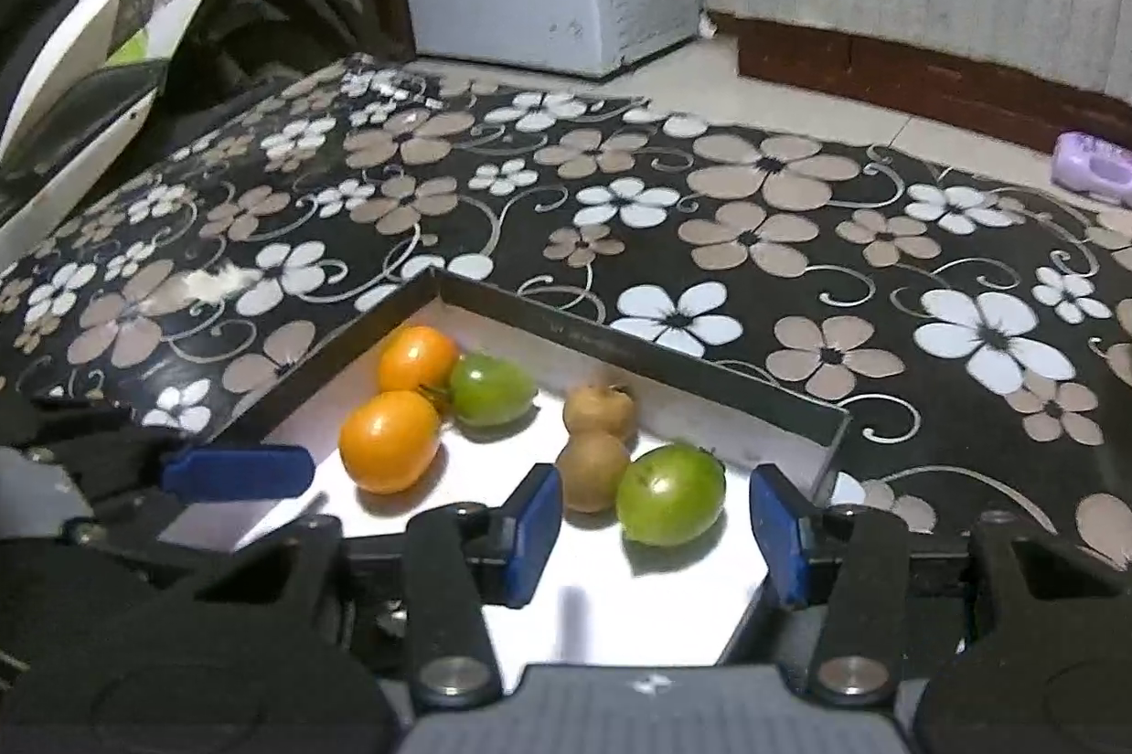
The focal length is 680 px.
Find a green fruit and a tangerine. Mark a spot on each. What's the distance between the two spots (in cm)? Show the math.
Green fruit: at (672, 493), depth: about 19.3 cm
Tangerine: at (393, 435), depth: about 21.3 cm
Offset across the image: about 9.3 cm
Depth offset = 21.3 - 19.3 = 2.0 cm
Distance = sqrt(offset across the image^2 + depth offset^2) = sqrt(9.3^2 + 2.0^2) = 9.5 cm
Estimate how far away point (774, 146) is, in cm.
43.5
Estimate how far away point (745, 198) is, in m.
0.382
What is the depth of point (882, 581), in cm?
7.4
